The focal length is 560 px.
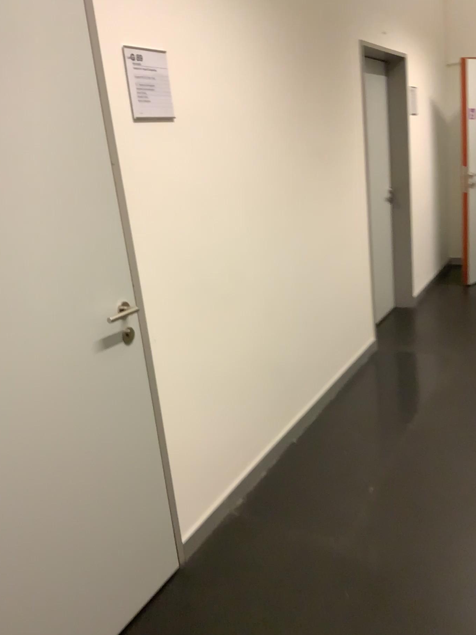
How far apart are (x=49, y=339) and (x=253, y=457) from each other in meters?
1.39

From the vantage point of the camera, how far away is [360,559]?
1.99m

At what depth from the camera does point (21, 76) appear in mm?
1397

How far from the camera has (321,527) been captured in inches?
85.8

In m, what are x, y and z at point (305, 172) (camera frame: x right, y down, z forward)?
(0.35, -0.76, 2.92)

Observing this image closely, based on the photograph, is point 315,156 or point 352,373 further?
point 352,373

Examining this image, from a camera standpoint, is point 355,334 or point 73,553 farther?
point 355,334

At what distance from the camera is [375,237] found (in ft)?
14.4

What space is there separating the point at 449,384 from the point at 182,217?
2.03m

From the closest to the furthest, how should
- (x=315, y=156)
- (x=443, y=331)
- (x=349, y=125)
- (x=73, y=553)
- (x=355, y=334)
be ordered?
1. (x=73, y=553)
2. (x=315, y=156)
3. (x=349, y=125)
4. (x=355, y=334)
5. (x=443, y=331)

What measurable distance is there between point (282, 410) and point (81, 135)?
5.70 ft

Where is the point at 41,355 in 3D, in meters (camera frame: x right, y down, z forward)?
(-0.52, 0.10, 1.49)

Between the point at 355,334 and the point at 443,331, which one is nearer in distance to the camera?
the point at 355,334

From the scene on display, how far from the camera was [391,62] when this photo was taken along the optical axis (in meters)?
4.46

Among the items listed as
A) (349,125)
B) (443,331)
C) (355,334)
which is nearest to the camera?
(349,125)

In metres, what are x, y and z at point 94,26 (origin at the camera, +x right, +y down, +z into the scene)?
(-0.42, -0.84, 1.60)

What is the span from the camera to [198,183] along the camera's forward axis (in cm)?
210

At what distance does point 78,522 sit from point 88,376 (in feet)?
1.39

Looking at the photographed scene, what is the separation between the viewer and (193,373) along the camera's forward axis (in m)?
2.14

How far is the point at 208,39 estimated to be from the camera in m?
2.11

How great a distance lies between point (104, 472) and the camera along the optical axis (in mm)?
1731

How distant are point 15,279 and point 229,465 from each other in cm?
137

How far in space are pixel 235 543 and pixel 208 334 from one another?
0.81m
